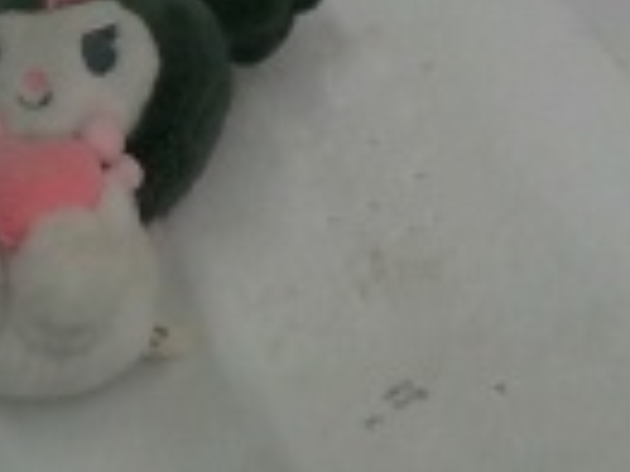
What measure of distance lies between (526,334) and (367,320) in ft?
0.116

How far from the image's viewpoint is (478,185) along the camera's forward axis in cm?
26.2

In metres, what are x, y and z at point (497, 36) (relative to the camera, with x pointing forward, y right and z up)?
(0.289, 0.050, 0.055)

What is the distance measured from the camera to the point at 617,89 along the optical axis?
0.279 m

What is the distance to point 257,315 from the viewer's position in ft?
0.797

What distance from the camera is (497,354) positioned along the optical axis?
23.8 cm

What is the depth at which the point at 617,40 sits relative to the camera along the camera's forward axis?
0.944 ft

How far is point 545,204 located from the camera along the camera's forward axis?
0.259 metres

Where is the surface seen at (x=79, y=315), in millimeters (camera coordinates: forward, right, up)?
(198, -45, -15)

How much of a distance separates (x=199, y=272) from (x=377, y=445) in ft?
0.192

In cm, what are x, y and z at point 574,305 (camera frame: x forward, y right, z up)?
(24.5, 5.8, -1.5)

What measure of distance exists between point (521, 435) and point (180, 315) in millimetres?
80

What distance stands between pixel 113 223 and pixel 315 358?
59 millimetres

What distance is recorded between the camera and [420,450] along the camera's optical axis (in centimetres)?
22.6

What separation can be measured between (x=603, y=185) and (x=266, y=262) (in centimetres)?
8.5

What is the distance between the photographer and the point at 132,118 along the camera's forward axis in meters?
0.217

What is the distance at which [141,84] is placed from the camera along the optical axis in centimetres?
21.8
